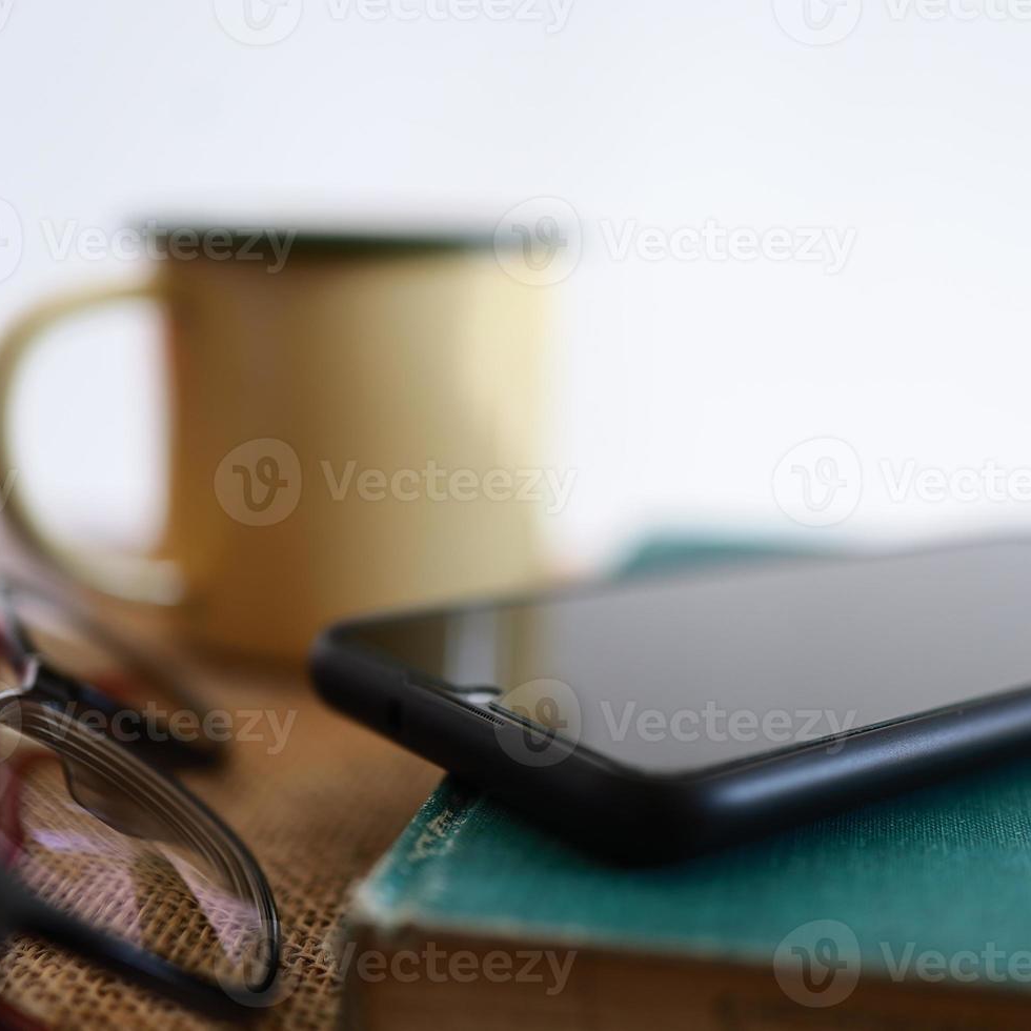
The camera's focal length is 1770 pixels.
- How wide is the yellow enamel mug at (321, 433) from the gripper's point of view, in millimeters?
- 73 mm
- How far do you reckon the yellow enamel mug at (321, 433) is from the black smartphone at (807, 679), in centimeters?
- 11.8 cm
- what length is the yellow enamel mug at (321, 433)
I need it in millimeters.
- 103 mm
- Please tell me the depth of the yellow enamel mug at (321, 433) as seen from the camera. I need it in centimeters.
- 33.2 cm
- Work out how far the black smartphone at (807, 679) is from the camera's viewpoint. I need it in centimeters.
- 25.8 cm
